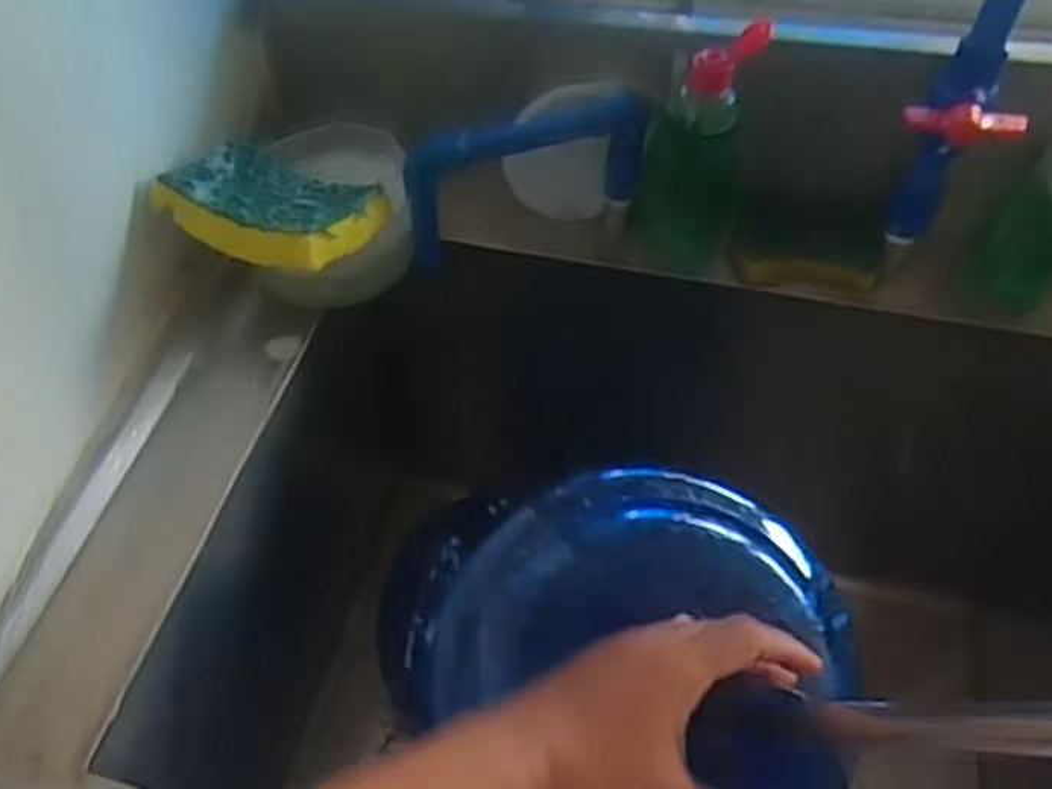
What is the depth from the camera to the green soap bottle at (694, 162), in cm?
64.5
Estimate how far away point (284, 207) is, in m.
0.603
